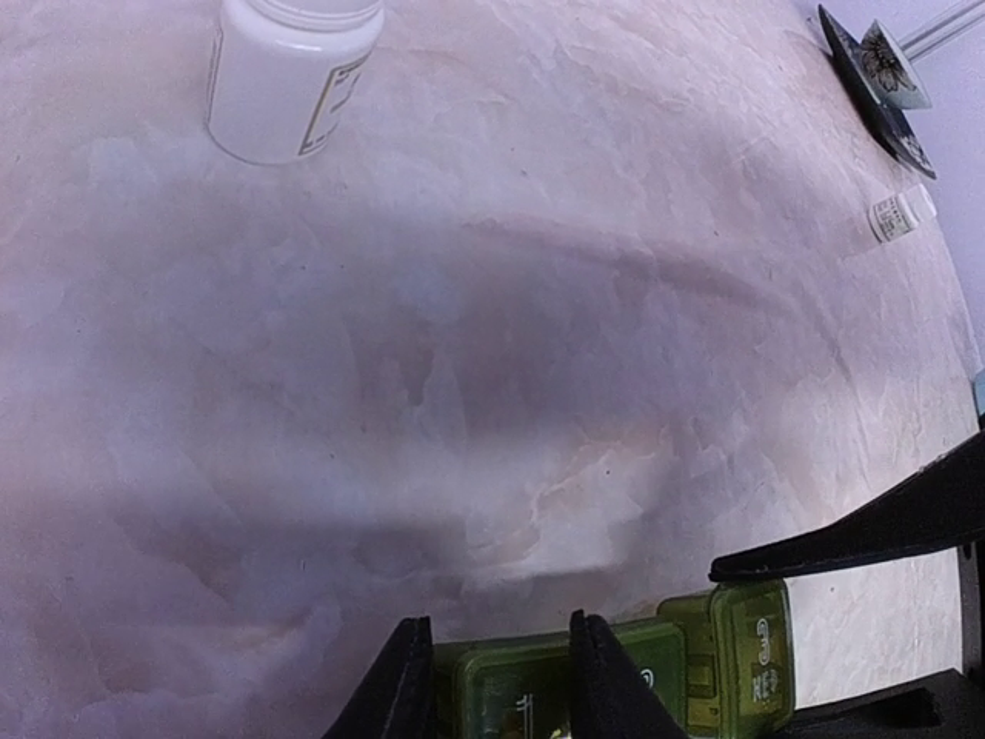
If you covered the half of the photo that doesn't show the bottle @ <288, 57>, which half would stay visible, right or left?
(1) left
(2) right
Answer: (1) left
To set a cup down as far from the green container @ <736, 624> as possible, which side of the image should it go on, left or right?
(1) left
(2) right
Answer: (1) left
